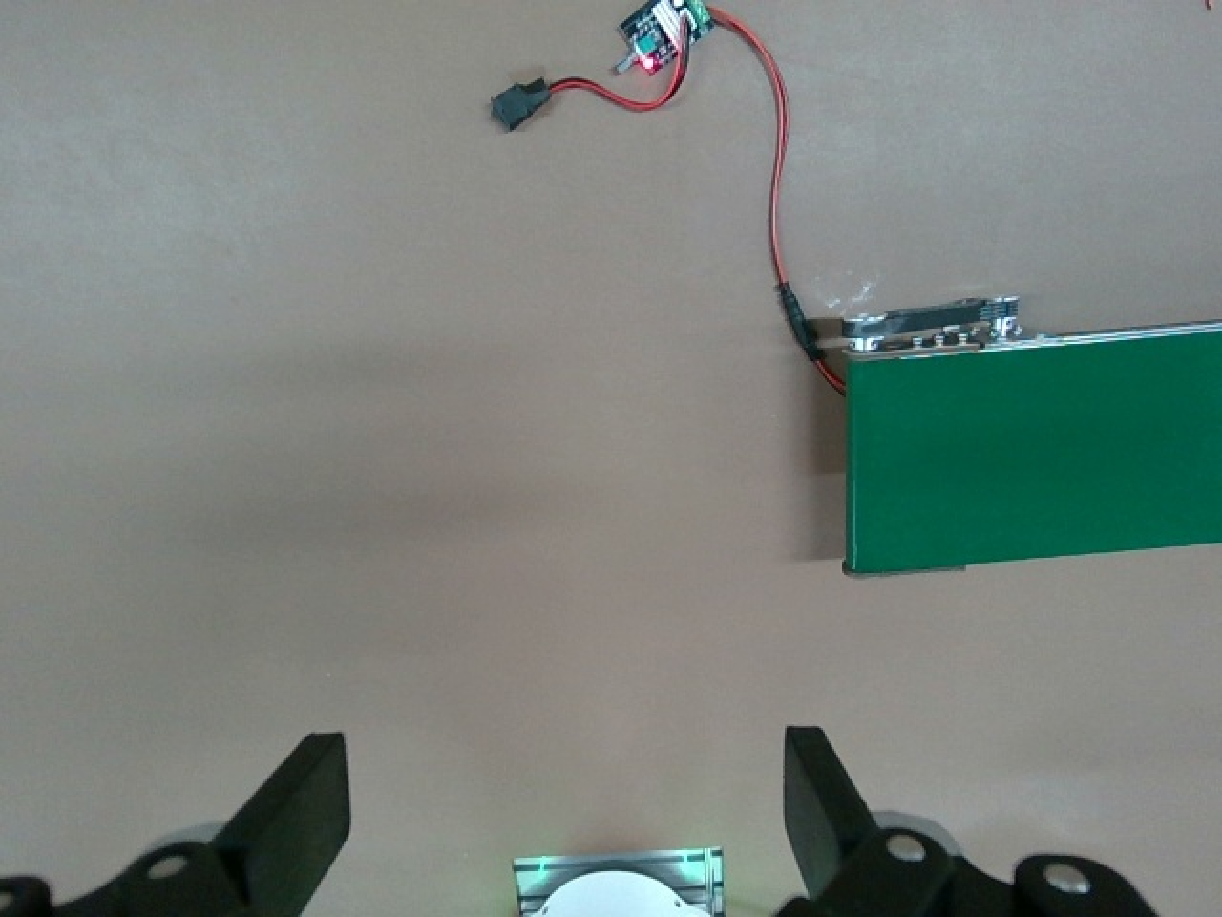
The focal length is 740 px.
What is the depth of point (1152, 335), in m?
0.462
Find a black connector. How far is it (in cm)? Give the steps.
Position in the image: (520, 100)
Opposite edges: (496, 119), (544, 81)
Apparent size = √((544 - 496)² + (119 - 81)²) = 61 px
True size ≈ 3.9 cm
Depth = focal length · true size / apparent size = 740 · 3.9 / 61 = 47.3 cm
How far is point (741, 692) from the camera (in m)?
0.628
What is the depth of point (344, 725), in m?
0.639
